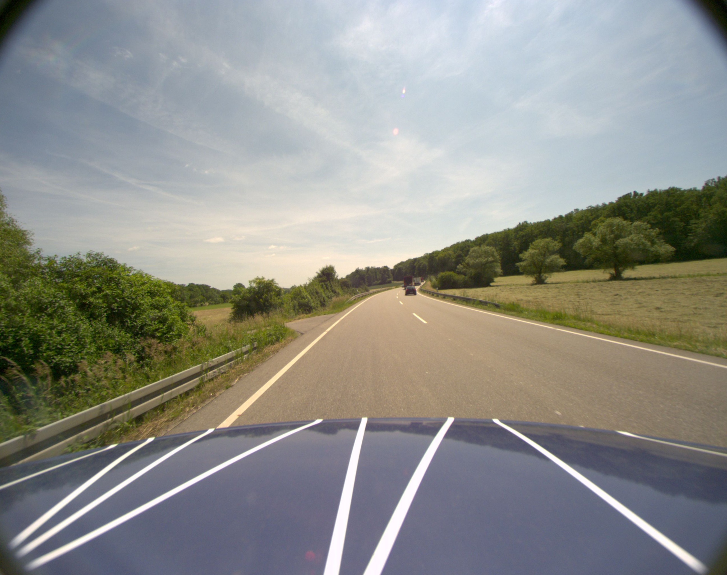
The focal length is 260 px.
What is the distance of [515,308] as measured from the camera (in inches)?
506

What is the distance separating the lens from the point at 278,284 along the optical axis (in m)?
20.4

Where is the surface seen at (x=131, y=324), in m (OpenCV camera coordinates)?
(-6.43, 0.94, 7.04)

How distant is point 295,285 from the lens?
28185 millimetres

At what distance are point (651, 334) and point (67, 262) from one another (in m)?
17.2

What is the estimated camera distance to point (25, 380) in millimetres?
4660

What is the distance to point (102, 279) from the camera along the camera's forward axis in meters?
7.22

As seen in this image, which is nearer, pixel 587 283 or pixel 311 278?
pixel 311 278

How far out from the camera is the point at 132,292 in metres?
7.38

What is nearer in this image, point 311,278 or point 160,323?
point 160,323

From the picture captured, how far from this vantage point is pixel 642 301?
2405cm

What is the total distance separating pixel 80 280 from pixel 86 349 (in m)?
2.10

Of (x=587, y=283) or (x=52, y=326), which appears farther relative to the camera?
(x=587, y=283)

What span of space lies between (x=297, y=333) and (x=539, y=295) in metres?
39.2

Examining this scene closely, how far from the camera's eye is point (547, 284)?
60.9 metres

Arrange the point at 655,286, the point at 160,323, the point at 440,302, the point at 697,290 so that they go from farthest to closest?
the point at 655,286
the point at 697,290
the point at 440,302
the point at 160,323

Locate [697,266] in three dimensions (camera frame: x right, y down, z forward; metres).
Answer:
(92.37, -6.71, 70.98)

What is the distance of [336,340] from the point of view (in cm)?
814

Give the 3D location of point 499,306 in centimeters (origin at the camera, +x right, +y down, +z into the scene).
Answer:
(778, 94, 1481)

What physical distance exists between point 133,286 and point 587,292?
1951 inches

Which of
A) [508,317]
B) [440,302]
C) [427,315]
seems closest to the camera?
[508,317]

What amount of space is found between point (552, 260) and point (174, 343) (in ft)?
260

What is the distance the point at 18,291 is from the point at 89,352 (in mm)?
1853
